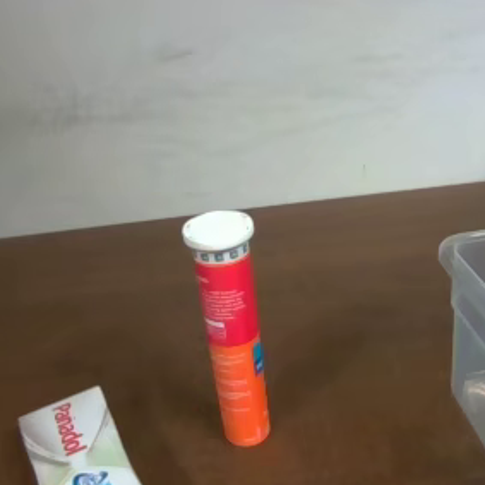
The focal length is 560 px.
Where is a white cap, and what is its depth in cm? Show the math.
Pixel: (218, 230)
Edges: (182, 231), (252, 231)
Size in pixels = 252 − 182 = 70 px
Physical size ≈ 3.4 cm
Distance = focal length × physical size ÷ size in pixels = 560 × 3.4 ÷ 70 = 27.2 cm
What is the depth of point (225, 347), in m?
0.292
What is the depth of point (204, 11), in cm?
53.7
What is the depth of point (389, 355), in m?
0.385
